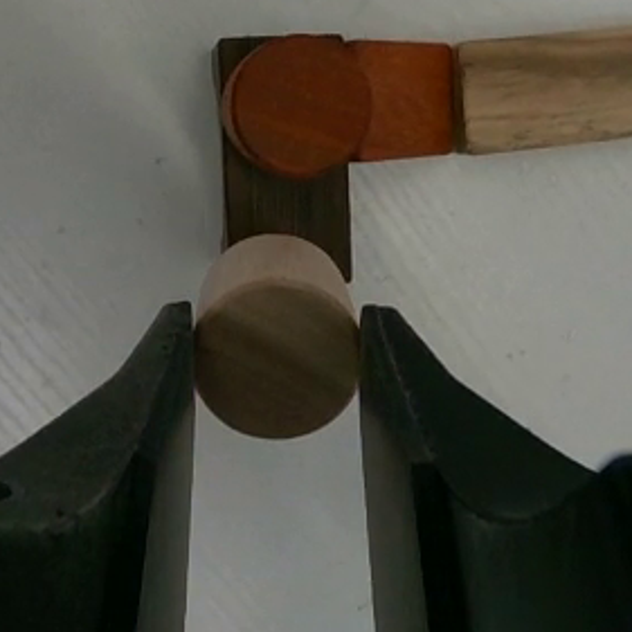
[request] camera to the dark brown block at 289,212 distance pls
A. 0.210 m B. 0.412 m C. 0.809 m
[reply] A.
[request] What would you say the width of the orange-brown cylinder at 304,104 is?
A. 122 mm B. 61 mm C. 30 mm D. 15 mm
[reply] C.
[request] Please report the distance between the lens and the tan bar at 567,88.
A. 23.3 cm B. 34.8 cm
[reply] A.
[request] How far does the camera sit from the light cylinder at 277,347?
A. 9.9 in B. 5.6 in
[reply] B.
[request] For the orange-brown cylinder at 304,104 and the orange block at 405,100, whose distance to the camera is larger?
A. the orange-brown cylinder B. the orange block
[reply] B.
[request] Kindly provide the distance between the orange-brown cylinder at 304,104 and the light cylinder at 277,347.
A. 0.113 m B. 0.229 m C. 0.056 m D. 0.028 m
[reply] C.
